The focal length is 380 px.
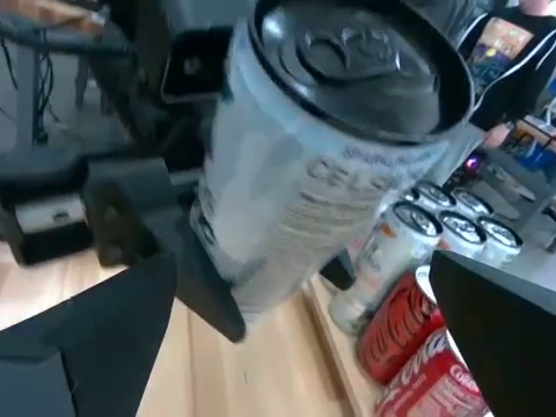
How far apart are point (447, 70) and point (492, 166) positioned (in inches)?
150.10

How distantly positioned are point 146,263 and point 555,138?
3489mm

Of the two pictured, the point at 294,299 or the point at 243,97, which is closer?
the point at 243,97

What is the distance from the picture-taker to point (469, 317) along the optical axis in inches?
3.52

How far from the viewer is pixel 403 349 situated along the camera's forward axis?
13.70 inches

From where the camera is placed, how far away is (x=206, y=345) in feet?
1.340

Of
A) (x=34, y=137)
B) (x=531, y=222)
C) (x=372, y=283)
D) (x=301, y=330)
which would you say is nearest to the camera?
(x=372, y=283)

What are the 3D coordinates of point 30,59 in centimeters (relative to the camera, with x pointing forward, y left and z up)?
(122.7, 81.9, 49.3)

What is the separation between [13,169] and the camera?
0.132 metres

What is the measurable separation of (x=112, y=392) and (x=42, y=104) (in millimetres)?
1602

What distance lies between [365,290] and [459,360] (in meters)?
0.130

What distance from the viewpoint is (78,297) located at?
0.249ft

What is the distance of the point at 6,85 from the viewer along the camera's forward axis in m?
1.595

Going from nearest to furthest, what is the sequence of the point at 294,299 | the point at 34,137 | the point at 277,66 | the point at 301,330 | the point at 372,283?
the point at 277,66 < the point at 372,283 < the point at 301,330 < the point at 294,299 < the point at 34,137

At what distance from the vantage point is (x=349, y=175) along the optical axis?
8.8cm

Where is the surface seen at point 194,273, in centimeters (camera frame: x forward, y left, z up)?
(13.6, 3.0, -2.4)

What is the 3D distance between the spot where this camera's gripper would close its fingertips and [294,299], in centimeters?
41.7

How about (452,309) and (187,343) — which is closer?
(452,309)

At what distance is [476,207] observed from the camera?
0.457 metres

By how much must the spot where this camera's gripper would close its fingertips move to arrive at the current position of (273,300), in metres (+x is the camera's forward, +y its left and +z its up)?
(0.032, 0.012, -0.017)

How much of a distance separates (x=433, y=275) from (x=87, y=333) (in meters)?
0.088

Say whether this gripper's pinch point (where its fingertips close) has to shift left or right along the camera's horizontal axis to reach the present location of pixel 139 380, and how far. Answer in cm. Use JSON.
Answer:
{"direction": "left", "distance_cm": 4.1}

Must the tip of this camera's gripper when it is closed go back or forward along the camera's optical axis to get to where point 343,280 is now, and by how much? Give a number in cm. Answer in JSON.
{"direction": "forward", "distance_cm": 6.1}

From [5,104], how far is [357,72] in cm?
202.0

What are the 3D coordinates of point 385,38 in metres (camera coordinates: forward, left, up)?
(0.098, -0.028, 0.045)

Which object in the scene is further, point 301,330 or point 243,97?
point 301,330

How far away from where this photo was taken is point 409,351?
345 mm
